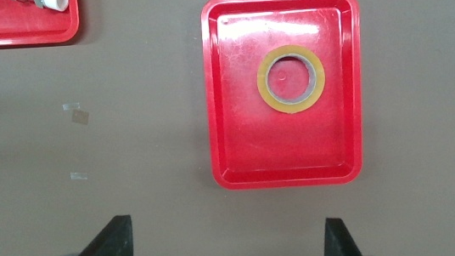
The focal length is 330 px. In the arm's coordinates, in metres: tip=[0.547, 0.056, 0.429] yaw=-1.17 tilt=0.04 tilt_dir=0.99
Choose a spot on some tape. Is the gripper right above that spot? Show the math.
Tape: at (283, 105)
Going straight down, the gripper lands at: (249, 118)
Gap right in the picture ≈ 0.058 m
Gap up in the picture ≈ 0.027 m
Picture right, in the arm's axes = (cos(yaw), sin(yaw)) = (cos(-1.17), sin(-1.17)) = (0.390, -0.921)
Picture up, in the arm's axes = (-sin(yaw), cos(yaw)) = (0.921, 0.390)
Move = gap right × picture right + gap up × picture up = 0.058 × (0.390, -0.921) + 0.027 × (0.921, 0.390) = (0.047, -0.043) m
Target = tip + move = (0.547, 0.056) + (0.047, -0.043) = (0.594, 0.013) m
Length of the move = √(0.047² + (-0.043)²) = 0.064 m
Lined up (within 0.02 m)? 0.064 ≥ 0.02, so no
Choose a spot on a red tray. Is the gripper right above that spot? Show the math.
Red tray: at (263, 146)
Going straight down, the gripper lands at: (249, 118)
Gap right in the picture ≈ 0.024 m
Gap up in the picture ≈ -0.053 m
Picture right, in the arm's axes = (cos(yaw), sin(yaw)) = (cos(-1.17), sin(-1.17)) = (0.390, -0.921)
Picture up, in the arm's axes = (-sin(yaw), cos(yaw)) = (0.921, 0.390)
Move = gap right × picture right + gap up × picture up = 0.024 × (0.390, -0.921) + (-0.053) × (0.921, 0.390) = (-0.039, -0.043) m
Target = tip + move = (0.547, 0.056) + (-0.039, -0.043) = (0.508, 0.013) m
Length of the move = √((-0.039)² + (-0.043)²) = 0.058 m
Lined up (within 0.02 m)? 0.058 ≥ 0.02, so no
